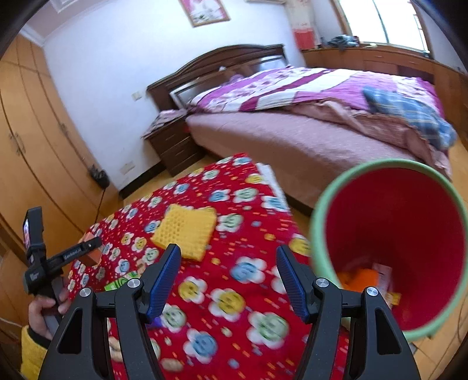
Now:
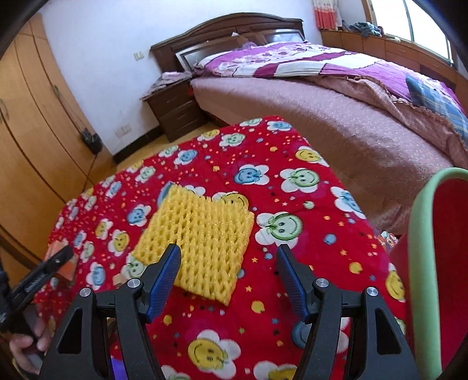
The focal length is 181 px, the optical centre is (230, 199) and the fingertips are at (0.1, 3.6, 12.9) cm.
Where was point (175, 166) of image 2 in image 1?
[175, 195]
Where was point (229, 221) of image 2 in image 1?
[202, 219]
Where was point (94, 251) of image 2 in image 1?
[120, 252]
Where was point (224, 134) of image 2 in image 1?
[206, 171]
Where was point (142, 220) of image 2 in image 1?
[155, 229]
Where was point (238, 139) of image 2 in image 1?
[214, 174]
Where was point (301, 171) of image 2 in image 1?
[247, 189]
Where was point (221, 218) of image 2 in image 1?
[198, 218]
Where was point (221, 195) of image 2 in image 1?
[201, 208]
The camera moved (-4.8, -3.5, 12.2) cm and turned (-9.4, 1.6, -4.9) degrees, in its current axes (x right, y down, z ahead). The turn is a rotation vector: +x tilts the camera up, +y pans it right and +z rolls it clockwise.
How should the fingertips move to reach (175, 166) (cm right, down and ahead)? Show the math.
In image 1: (175, 195)
Lens distortion: small
Corrected for the turn = (175, 195) rotated by (9.4, -1.6, 4.9) degrees = (170, 160)
Shift in y = 160 - 166 = -6 px, too small to triangulate
Estimated depth ≈ 25.0 cm
Right of the camera ≈ -7.8 cm
Down from the camera ≈ -4.8 cm
From the fingertips = (right, down, depth) - fingertips = (-7.8, -4.8, 25.0) - (0.1, 3.6, 12.9) = (-7.9, -8.4, 12.1) cm
If I closed now, would that point be between the fingertips? no
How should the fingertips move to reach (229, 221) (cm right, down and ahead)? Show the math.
In image 1: (202, 219)
Lens distortion: too large to triangulate
Estimated depth ≈ 14.0 cm
Right of the camera = (x - centre x) × depth / focal length = (229 - 230) × 14.0 / 181 = -0.1 cm
Down from the camera = (y - centre y) × depth / focal length = (221 - 199) × 14.0 / 181 = 1.7 cm
From the fingertips = (right, down, depth) - fingertips = (-0.1, 1.7, 14.0) - (0.1, 3.6, 12.9) = (-0.2, -1.9, 1.1) cm
If I closed now, would that point be between the fingertips? no
